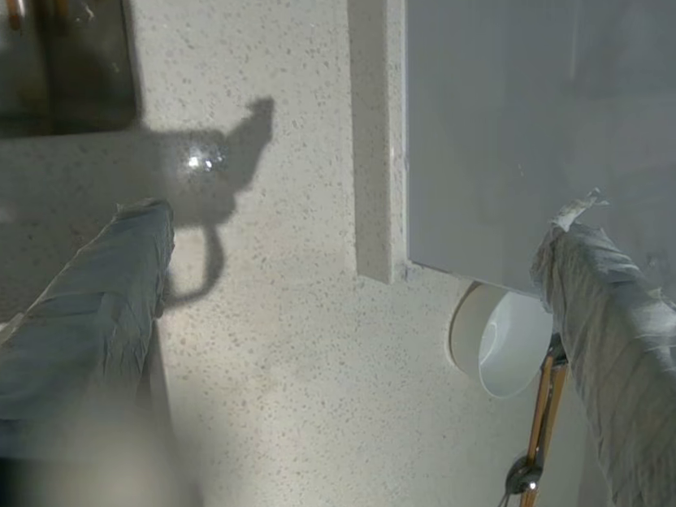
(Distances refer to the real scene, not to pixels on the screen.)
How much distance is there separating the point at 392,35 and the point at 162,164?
17.6 centimetres

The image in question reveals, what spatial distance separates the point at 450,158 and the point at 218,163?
0.500 ft

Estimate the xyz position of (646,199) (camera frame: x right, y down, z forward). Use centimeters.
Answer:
(15.1, -2.7, 26.6)

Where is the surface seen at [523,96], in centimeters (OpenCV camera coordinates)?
(10.5, -8.9, 30.5)

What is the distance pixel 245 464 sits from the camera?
39.7cm

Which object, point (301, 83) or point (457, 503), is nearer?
point (301, 83)

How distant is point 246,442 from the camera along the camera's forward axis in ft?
1.293

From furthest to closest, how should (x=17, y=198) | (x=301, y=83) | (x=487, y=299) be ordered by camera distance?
(x=487, y=299), (x=301, y=83), (x=17, y=198)

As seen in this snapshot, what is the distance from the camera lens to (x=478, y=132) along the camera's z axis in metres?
0.332

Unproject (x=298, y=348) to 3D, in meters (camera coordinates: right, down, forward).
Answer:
(-0.031, 0.074, 0.407)

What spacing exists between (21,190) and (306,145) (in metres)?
0.186

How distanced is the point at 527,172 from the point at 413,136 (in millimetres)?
90

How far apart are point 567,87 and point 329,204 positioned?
0.589 ft

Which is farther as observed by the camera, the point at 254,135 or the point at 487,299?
the point at 487,299

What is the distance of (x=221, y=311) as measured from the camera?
362mm

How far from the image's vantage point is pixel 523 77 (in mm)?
303

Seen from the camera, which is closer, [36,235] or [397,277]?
[36,235]

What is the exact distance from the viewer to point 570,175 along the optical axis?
29.3 cm

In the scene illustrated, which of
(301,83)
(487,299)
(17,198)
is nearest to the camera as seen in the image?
(17,198)

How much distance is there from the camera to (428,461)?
530mm

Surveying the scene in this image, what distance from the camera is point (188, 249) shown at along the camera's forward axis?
340 mm

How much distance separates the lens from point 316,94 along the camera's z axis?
0.376 metres

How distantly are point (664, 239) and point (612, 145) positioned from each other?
0.173ft
